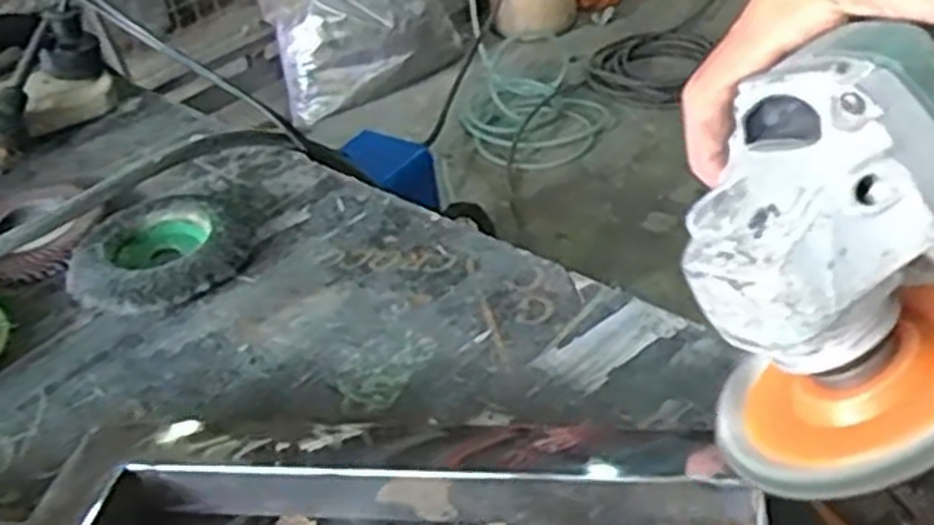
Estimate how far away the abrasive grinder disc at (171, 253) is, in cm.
49.8
